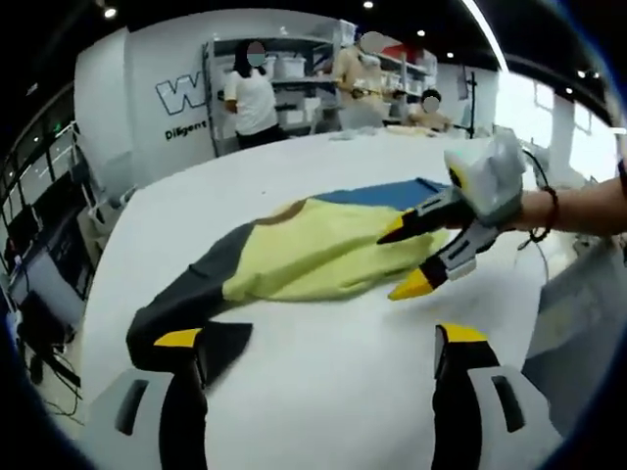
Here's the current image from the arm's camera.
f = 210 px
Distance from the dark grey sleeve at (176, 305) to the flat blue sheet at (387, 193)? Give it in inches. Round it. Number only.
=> 18
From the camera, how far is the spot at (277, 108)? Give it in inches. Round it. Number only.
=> 96
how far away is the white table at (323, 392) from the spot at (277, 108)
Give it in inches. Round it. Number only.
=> 118
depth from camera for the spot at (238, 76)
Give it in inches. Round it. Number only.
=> 45
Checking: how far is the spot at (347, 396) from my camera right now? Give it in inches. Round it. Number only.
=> 6
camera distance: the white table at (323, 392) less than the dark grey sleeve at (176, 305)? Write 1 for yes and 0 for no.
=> 1
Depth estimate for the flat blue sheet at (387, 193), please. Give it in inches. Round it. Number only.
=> 18
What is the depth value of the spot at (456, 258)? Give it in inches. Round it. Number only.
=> 7
